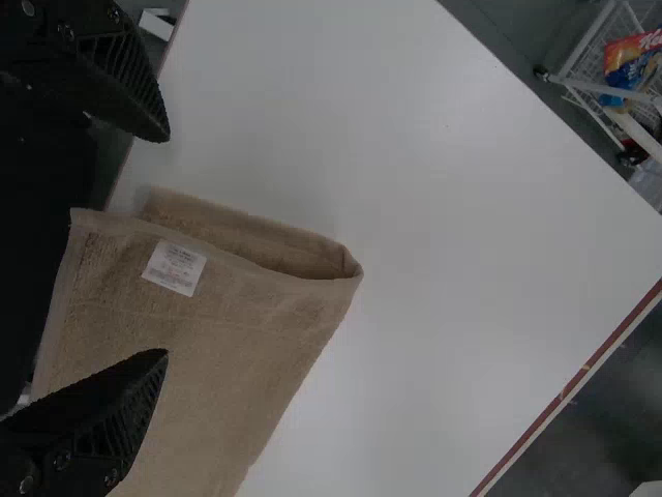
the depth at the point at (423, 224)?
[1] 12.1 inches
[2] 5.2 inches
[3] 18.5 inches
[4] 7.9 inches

1

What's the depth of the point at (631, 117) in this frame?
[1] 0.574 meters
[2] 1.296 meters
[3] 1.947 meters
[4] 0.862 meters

2

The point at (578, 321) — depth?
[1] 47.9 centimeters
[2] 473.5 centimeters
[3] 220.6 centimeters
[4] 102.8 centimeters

1

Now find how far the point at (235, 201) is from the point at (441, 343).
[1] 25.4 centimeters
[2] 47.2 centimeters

1

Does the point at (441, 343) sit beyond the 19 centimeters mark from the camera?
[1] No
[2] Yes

2

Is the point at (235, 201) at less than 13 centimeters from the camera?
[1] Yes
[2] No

2

